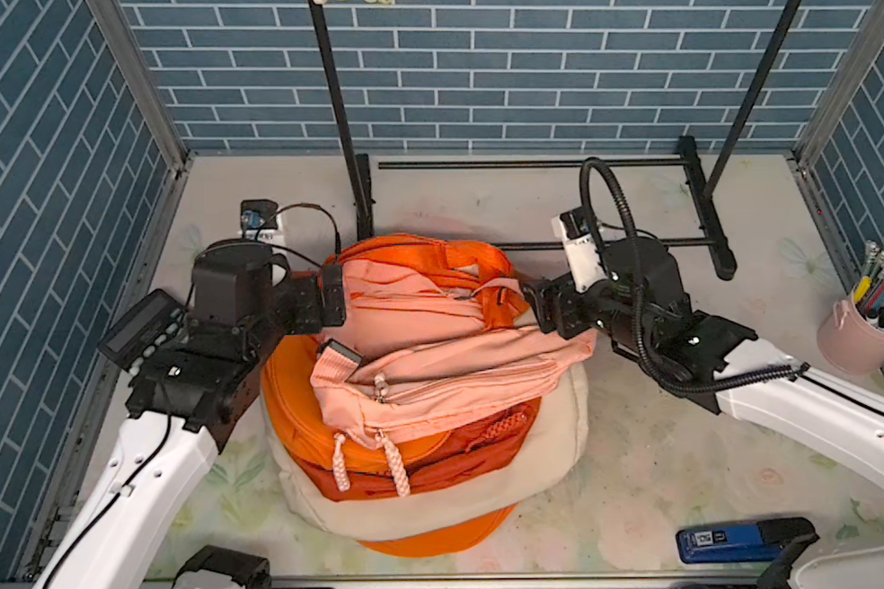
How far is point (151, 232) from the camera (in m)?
1.18
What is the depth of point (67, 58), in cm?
94.0
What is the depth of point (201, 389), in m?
0.52
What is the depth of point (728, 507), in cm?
84.1
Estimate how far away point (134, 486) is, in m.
0.47
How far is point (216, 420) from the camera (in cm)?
52.2
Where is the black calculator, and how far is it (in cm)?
(154, 338), 96.4 cm
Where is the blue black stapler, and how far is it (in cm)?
(733, 538), 77.4 cm
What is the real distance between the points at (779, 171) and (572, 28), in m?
0.50
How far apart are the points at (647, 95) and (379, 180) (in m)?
0.50
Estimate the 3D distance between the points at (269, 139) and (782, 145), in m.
0.98
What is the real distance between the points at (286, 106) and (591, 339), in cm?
71.5
